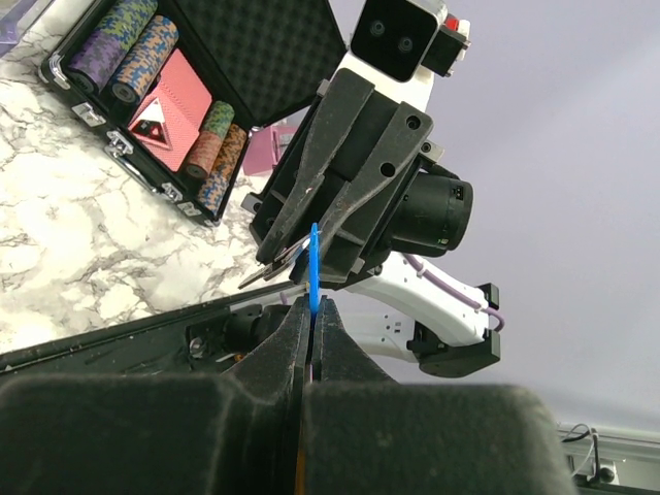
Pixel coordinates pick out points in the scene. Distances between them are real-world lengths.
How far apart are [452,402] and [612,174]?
833 millimetres

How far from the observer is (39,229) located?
42.9cm

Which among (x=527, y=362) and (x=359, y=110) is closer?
(x=359, y=110)

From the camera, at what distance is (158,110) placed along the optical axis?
0.545 meters

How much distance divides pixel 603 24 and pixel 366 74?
0.699 metres

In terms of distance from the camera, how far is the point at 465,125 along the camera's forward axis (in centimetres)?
79.6

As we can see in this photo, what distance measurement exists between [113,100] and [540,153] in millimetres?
702

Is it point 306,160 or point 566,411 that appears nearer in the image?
point 306,160

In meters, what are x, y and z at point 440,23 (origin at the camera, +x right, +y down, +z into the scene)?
(0.057, -0.120, 0.210)

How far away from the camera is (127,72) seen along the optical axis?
487mm

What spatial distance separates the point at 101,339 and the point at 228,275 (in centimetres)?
25.7

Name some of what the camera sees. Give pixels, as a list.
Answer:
- tag (312, 263)
- silver key (264, 275)

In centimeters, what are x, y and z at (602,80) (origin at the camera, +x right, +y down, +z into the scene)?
(46.7, -29.6, 69.0)

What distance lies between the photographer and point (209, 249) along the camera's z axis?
676 mm

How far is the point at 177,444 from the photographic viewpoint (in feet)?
0.101

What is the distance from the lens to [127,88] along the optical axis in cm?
48.7

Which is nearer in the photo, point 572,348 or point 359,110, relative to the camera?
point 359,110

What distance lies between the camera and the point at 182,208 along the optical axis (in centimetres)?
59.3
